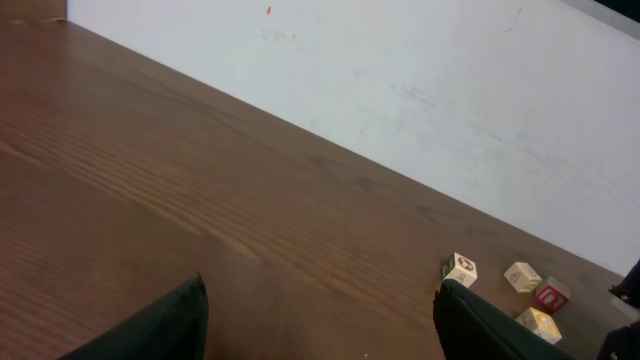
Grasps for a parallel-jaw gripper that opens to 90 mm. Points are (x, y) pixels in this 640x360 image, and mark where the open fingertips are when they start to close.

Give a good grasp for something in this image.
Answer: [[436, 266], [472, 285]]

